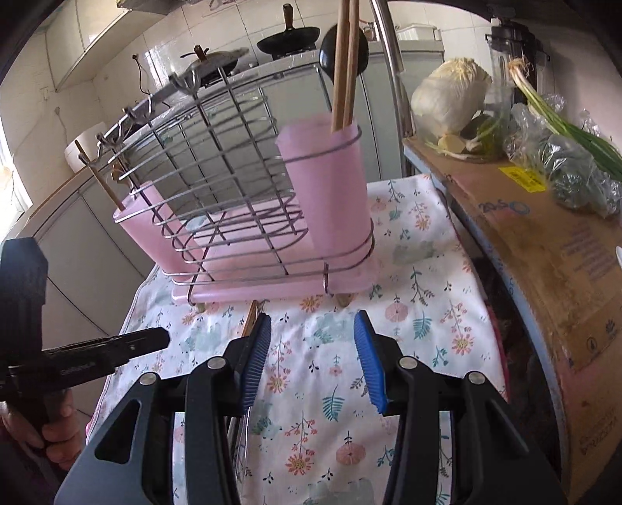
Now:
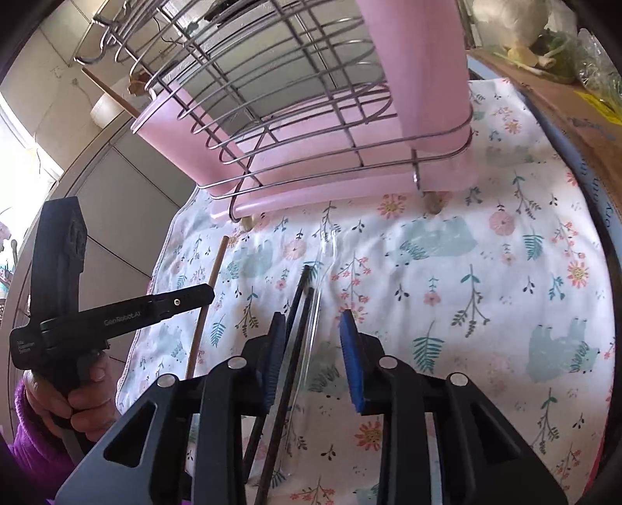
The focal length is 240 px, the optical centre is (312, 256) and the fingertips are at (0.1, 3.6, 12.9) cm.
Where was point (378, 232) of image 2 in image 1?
[299, 323]
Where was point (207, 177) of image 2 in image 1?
[171, 267]
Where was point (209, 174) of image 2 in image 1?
[173, 266]
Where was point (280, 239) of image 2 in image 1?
[227, 324]
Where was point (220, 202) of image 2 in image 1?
[180, 288]
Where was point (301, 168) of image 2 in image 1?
[244, 273]
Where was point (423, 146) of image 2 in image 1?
[331, 262]
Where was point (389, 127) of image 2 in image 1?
[306, 250]
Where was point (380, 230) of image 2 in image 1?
[300, 321]
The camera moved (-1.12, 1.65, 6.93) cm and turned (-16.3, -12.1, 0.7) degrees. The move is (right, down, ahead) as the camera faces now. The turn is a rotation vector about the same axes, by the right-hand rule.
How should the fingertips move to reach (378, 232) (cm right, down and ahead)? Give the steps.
Match in image 1: (299, 323)
Lens distortion: too large to triangulate
Depth ≈ 17.6 cm
Right of the camera ≈ 5.0 cm
Down from the camera ≈ -1.8 cm
Offset = (right, down, depth) - fingertips = (5.0, -1.8, 17.6) - (0.1, 3.6, 12.9) = (4.9, -5.4, 4.7) cm
Between the fingers? no
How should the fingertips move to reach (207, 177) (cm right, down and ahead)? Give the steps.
Match in image 1: (171, 267)
Lens distortion: too large to triangulate
Depth ≈ 21.2 cm
Right of the camera ≈ -10.4 cm
Down from the camera ≈ -7.8 cm
Offset = (right, down, depth) - fingertips = (-10.4, -7.8, 21.2) - (0.1, 3.6, 12.9) = (-10.5, -11.4, 8.3) cm
Between the fingers? no
